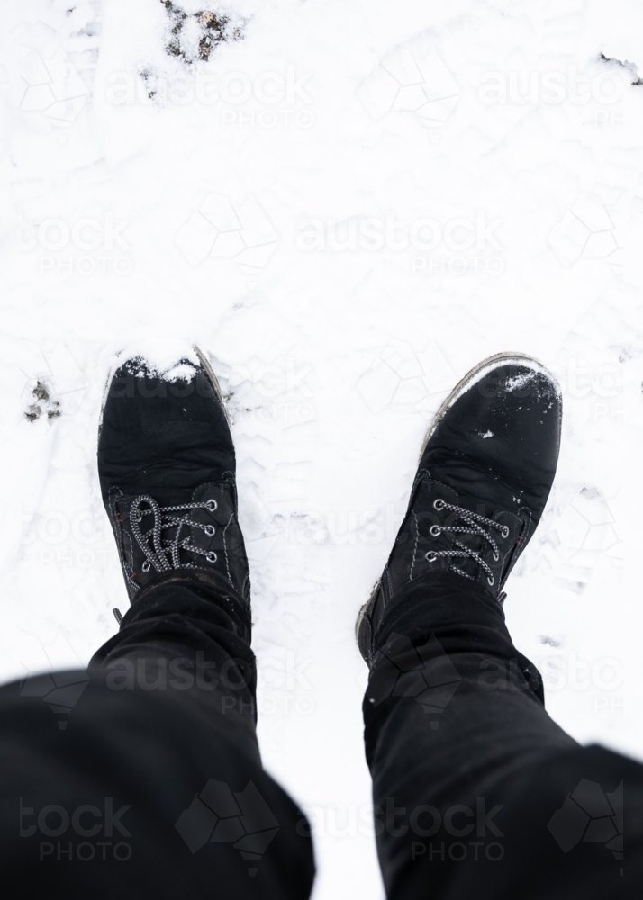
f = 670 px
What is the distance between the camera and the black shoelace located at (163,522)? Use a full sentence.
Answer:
The scene depth at the black shoelace located at (163,522) is 0.522 m.
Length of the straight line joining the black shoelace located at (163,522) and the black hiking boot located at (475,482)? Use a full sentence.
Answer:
As the crow flies, the black shoelace located at (163,522) to the black hiking boot located at (475,482) is 0.247 m.
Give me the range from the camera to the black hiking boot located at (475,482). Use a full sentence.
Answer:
From where the picture was taken, the black hiking boot located at (475,482) is about 0.537 m away.
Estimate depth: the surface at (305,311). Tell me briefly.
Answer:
The depth of the surface at (305,311) is 0.519 m.
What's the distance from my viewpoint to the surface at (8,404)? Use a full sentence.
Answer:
In camera coordinates, the surface at (8,404) has a depth of 0.540 m.
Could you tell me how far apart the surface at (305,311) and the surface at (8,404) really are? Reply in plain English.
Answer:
Straight-line distance, the surface at (305,311) to the surface at (8,404): 0.249 m.
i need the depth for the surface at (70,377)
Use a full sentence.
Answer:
From the lens, the surface at (70,377) is about 0.537 m away.
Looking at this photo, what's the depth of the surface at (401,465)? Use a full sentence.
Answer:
From the viewpoint of this photo, the surface at (401,465) is 0.548 m away.
